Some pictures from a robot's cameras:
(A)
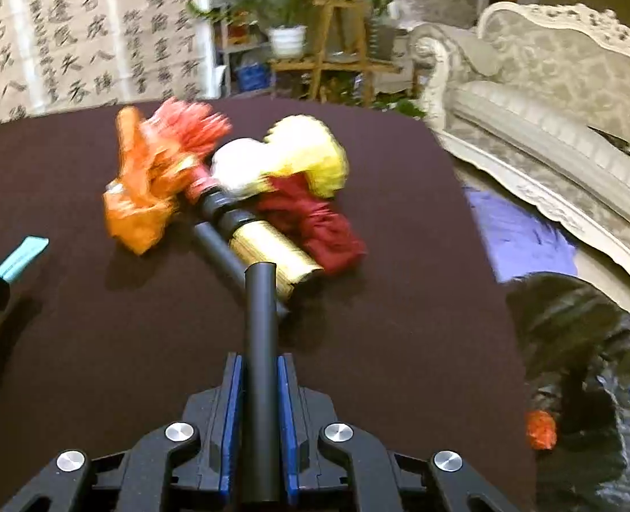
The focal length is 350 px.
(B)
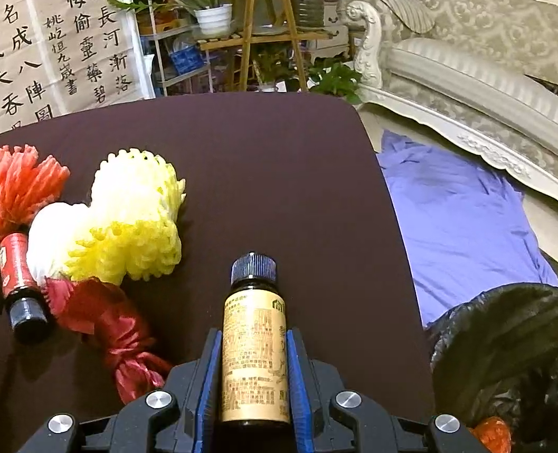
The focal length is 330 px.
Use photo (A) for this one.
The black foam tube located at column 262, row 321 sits 13 centimetres from the camera.
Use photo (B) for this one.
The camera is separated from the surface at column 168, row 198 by 14 centimetres.
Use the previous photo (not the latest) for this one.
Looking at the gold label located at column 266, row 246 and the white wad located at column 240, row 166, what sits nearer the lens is the gold label.
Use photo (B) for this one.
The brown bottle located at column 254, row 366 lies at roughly 10 centimetres from the camera.
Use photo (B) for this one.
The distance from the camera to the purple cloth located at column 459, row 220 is 107 centimetres.
